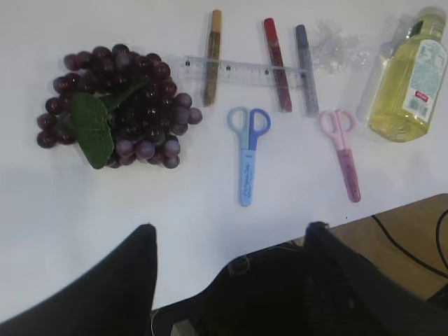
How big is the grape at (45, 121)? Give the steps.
True size ≈ 1.7 cm
Opposite edges: (40, 128), (52, 115)
Apparent size = sqrt((52 - 40)^2 + (128 - 115)^2) = 18 px
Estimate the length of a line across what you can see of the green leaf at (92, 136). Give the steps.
True size ≈ 7.3 cm
Opposite edges: (84, 93), (99, 168)
Apparent size = sqrt((99 - 84)^2 + (168 - 93)^2) = 76 px
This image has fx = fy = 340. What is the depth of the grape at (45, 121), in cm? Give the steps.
Depth = focal length * true size / apparent size = 340 * 1.7 / 18 = 32.1 cm
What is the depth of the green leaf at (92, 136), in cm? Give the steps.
Depth = focal length * true size / apparent size = 340 * 7.3 / 76 = 32.7 cm
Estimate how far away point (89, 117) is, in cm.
32.5
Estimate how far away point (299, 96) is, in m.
0.453
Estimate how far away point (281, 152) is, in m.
0.429
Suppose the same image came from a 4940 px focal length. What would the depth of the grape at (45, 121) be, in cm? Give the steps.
Depth = focal length * true size / apparent size = 4940 * 1.7 / 18 = 466.6 cm
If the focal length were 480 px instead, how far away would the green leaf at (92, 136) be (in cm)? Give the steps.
Depth = focal length * true size / apparent size = 480 * 7.3 / 76 = 46.1 cm
